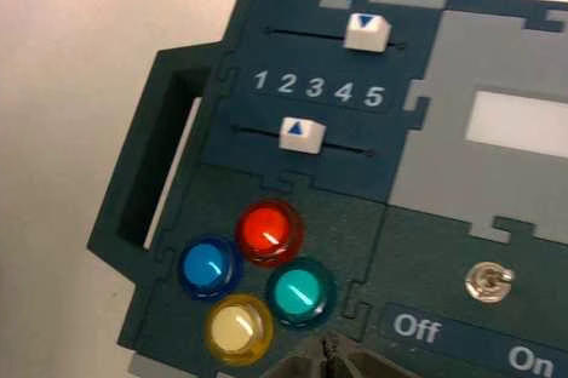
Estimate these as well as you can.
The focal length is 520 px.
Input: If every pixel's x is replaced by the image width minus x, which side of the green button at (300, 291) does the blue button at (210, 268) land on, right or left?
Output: right
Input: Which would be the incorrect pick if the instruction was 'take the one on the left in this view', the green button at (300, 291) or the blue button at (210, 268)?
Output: the green button
